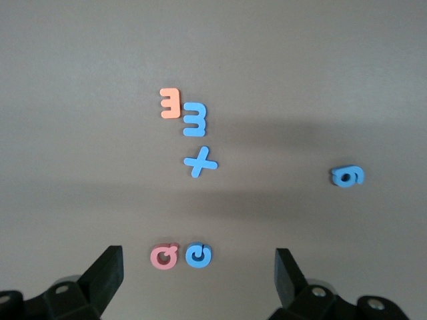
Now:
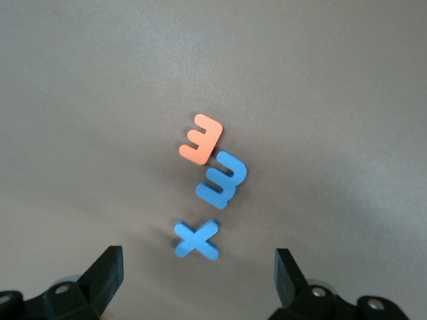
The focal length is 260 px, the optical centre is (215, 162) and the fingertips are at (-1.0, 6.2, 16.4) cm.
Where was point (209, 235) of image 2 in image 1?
[205, 155]
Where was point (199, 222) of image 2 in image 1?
[196, 152]
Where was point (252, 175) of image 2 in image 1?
[210, 107]
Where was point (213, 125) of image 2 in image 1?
[172, 91]
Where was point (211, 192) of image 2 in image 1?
[192, 129]
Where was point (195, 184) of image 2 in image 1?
[181, 130]
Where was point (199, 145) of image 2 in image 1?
[170, 106]
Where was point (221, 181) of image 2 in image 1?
[194, 120]
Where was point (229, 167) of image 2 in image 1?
[194, 109]
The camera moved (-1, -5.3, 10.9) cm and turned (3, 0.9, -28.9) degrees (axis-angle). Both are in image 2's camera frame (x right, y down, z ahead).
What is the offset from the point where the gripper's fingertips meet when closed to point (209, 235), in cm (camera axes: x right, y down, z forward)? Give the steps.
Same point in image 1: (205, 155)
Lens distortion: small
Corrected for the turn = (205, 155) rotated by (-3, -0.9, 28.9) degrees = (202, 163)
Disparity in y = 163 - 235 = -72 px
Pixels from centre = 163 - 162 = 1 px
Depth = (focal length × move down - pixels from centre × move ahead) / disparity = (260 × (-5.3) - 1 × 10.9) / (-72) = (-1378 - 10.9) / (-72) = -1388.9 / (-72) = 19.3 cm
Right of the camera = (x - centre x) × depth / focal length = (209 - 215) × 19.3 / 260 = -0.4 cm
Down from the camera = (y - centre y) × depth / focal length = (235 - 162) × 19.3 / 260 = 5.4 cm
From the fingertips = (right, down, depth) - fingertips = (-0.4, 5.4, 19.3) - (-1.0, 6.2, 16.4) = (0.6, -0.8, 2.9) cm
If I closed now, would that point be between the fingertips? no
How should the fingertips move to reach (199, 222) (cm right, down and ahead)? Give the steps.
Same point in image 1: (196, 152)
Lens distortion: small
Corrected for the turn = (196, 152) rotated by (-3, -0.9, 28.9) degrees = (196, 156)
Disparity in y = 156 - 222 = -66 px
Pixels from centre = 156 - 162 = -6 px
Depth = (focal length × move down - pixels from centre × move ahead) / disparity = (260 × (-5.3) - (-6) × 10.9) / (-66) = (-1378 - (-65.4)) / (-66) = -1312.6 / (-66) = 19.9 cm
Right of the camera = (x - centre x) × depth / focal length = (199 - 215) × 19.9 / 260 = -1.2 cm
Down from the camera = (y - centre y) × depth / focal length = (222 - 162) × 19.9 / 260 = 4.6 cm
From the fingertips = (right, down, depth) - fingertips = (-1.2, 4.6, 19.9) - (-1.0, 6.2, 16.4) = (-0.2, -1.6, 3.5) cm
If I closed now, would that point be between the fingertips? no
